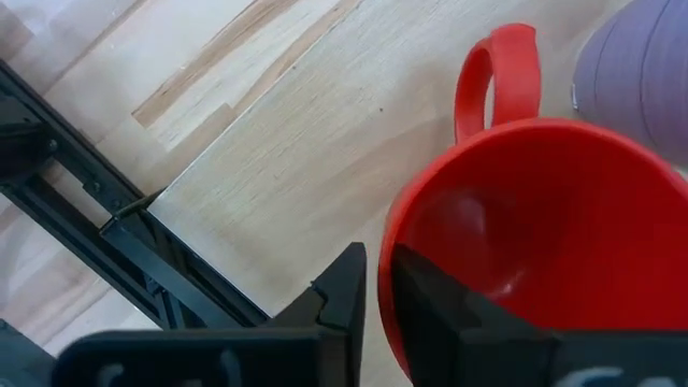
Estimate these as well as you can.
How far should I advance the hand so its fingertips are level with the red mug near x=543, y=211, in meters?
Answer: 0.021 meters
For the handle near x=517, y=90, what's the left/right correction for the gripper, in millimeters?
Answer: right by 39 millimeters
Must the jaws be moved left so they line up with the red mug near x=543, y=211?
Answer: no
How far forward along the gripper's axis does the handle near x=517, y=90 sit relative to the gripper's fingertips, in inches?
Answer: 0.3 inches
